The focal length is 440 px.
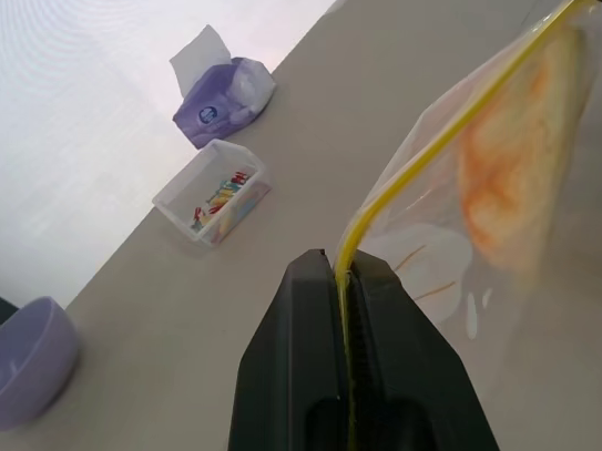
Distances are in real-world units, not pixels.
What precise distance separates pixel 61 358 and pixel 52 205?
411 millimetres

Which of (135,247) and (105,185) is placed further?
(105,185)

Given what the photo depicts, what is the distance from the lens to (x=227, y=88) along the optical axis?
58.3cm

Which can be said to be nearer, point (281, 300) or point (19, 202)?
point (281, 300)

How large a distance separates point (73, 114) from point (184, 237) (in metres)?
0.398

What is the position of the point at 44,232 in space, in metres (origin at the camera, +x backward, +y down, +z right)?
(-0.737, 0.011, -0.443)

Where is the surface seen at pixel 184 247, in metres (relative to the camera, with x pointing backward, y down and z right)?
(-0.467, 0.024, -0.125)

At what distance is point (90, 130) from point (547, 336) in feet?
2.460

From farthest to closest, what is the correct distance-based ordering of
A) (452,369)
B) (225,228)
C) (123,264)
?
(123,264)
(225,228)
(452,369)

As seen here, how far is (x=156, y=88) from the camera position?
0.783 metres

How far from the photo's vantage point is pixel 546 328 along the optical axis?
198 mm

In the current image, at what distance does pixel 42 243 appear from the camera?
2.421 feet

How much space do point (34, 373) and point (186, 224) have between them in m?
0.203

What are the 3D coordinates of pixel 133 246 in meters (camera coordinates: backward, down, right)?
(-0.557, 0.027, -0.216)

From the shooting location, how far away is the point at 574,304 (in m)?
0.198

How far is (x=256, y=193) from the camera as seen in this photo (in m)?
0.434

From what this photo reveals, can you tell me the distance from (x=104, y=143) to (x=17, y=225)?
20.0 cm

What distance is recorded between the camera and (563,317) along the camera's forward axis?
0.197 metres

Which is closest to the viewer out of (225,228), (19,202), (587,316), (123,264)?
(587,316)

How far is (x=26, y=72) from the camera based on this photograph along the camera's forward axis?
0.664 metres

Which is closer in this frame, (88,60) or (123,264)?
(123,264)

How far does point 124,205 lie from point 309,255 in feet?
2.582

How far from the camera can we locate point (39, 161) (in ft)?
2.322
